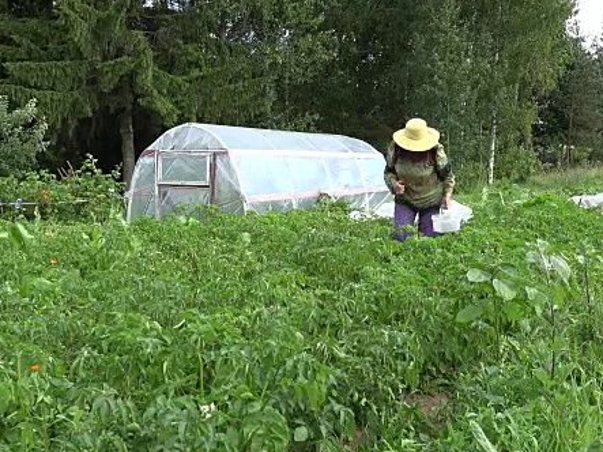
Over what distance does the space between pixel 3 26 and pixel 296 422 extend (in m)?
14.5

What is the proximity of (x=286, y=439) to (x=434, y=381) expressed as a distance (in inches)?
50.7

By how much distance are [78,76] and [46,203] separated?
6089 mm

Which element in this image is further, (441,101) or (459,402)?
(441,101)

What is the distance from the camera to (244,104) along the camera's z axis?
53.4 ft

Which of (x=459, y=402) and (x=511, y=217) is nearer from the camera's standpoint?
(x=459, y=402)

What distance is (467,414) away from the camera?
7.13 feet

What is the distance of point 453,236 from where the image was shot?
428 centimetres

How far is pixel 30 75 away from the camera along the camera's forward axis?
1351 centimetres

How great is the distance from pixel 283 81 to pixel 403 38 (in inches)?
181

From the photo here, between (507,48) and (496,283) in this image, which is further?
(507,48)

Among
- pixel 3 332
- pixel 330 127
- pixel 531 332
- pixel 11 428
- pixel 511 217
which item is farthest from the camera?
pixel 330 127

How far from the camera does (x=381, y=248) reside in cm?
401

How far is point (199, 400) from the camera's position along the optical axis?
6.14 feet

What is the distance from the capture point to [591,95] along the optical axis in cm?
2535

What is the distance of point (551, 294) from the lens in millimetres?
2661

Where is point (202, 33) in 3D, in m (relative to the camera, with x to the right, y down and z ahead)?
(-2.53, -4.90, 16.03)

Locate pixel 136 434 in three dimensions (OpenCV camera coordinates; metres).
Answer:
(-0.47, 0.60, 1.80)

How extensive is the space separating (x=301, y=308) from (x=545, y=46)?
59.0 feet

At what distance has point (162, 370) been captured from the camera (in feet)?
6.88

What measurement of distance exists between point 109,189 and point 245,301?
711 cm

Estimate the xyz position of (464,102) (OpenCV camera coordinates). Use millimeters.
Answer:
(4545, -3426, 17449)

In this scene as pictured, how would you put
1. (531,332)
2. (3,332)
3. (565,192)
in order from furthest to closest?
(565,192), (531,332), (3,332)
